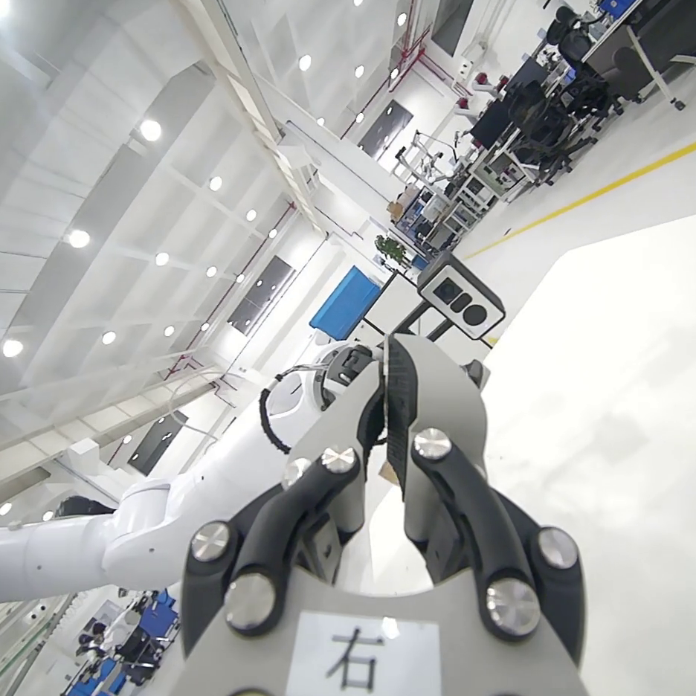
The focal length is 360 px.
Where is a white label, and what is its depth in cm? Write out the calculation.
Pixel: (369, 663)
Opposite edges: (293, 655), (440, 669)
Size in the image = sqrt((440 - 293)**2 + (669 - 655)**2) = 148 px
Actual size ~ 2.5 cm
Distance from the camera = focal length * actual size / size in the image = 360 * 2.5 / 148 = 6.1 cm
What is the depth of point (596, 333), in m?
0.392
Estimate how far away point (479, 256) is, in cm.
473.1
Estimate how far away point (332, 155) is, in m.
4.979
